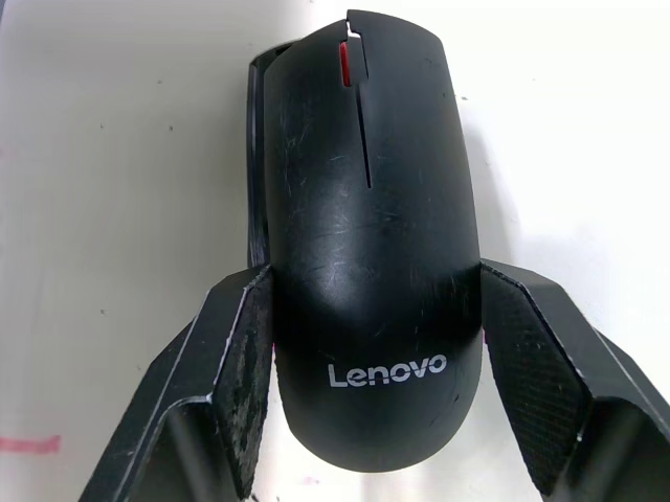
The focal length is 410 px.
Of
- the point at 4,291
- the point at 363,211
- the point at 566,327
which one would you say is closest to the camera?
the point at 566,327

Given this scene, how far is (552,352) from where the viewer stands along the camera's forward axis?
0.200 ft

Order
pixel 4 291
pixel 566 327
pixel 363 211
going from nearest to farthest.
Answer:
pixel 566 327, pixel 363 211, pixel 4 291

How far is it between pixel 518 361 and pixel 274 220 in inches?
2.40

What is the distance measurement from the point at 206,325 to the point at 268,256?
0.135 ft

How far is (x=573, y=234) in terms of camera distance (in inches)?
5.37

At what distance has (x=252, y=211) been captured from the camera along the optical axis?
0.373 ft

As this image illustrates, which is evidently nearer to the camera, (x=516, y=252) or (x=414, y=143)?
(x=414, y=143)

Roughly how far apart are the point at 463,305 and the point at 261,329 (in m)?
0.04

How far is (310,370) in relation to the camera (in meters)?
0.09

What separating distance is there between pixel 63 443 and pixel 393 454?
0.336ft

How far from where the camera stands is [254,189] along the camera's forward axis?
11.4cm

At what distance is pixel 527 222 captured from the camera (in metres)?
0.14

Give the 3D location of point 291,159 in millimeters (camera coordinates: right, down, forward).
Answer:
(-9, -20, 97)

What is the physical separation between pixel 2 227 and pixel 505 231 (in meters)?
0.17

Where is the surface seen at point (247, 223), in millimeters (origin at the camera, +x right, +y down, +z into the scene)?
(-26, -6, 127)

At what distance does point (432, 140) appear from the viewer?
0.318 ft

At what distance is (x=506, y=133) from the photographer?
140mm

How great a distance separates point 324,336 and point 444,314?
26 mm

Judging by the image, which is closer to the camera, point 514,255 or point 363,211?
point 363,211

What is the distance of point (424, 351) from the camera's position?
0.08 metres

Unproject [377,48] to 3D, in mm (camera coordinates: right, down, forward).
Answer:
(11, -47, 97)

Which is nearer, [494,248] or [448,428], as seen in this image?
[448,428]
